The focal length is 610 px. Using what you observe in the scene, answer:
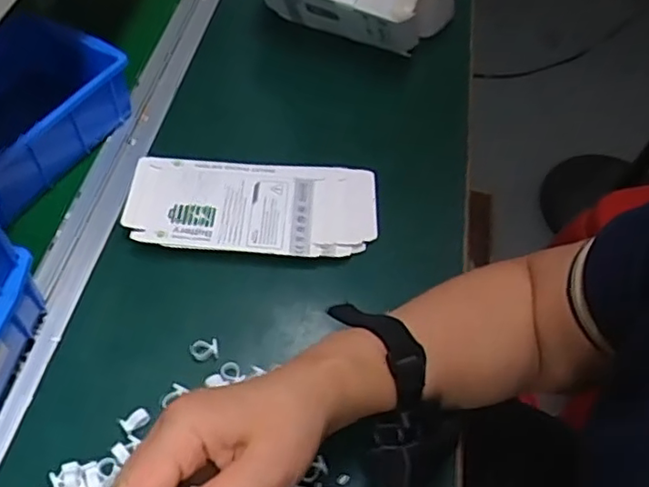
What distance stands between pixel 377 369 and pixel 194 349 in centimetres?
16.1

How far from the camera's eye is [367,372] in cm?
33.9

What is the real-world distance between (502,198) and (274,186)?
1071 mm

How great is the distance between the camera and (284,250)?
1.601 feet

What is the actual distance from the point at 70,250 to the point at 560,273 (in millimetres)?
376

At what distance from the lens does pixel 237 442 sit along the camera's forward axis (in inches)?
11.53

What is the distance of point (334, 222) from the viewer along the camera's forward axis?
50.8cm

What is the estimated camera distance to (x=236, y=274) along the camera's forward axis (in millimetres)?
488

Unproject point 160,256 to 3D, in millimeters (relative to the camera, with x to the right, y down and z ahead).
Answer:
(-130, 10, 486)

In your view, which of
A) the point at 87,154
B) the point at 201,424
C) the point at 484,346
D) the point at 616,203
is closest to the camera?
the point at 201,424

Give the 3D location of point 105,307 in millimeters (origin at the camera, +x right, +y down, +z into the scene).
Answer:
(-164, 48, 459)

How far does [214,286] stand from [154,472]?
8.38 inches

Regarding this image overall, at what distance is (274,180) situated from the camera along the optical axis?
1.733 feet

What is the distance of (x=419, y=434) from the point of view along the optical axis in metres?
0.352

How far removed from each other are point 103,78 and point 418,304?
13.16 inches

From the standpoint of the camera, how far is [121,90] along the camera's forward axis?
56.1 centimetres

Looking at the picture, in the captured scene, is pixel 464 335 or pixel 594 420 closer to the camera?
pixel 464 335

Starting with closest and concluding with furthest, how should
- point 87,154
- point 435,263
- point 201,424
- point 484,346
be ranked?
1. point 201,424
2. point 484,346
3. point 435,263
4. point 87,154

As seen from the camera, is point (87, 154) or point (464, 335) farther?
point (87, 154)

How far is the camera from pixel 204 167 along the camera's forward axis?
53.0 centimetres

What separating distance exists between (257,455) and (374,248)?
253 millimetres

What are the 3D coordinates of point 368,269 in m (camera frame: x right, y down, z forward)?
(0.036, 0.021, 0.499)

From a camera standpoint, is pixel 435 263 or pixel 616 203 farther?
pixel 616 203
